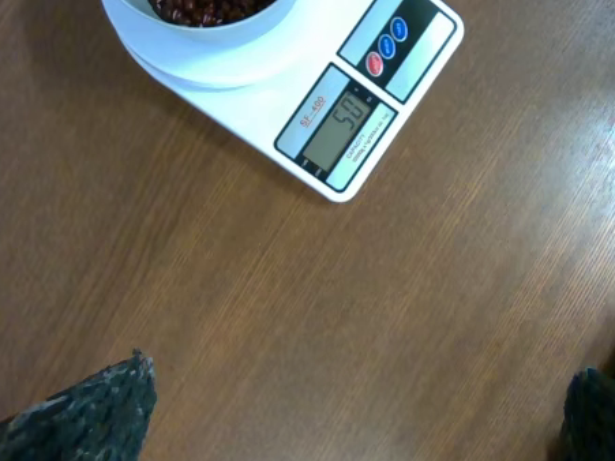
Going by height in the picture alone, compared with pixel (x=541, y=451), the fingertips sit higher.
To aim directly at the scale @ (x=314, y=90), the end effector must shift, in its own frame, up.
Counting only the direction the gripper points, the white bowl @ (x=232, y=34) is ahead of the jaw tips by 186 mm.
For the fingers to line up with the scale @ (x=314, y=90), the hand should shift 35 mm left.
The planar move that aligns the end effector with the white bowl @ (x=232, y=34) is 72 mm left and 64 mm up.
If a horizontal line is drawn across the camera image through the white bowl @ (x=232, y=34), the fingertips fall below it.
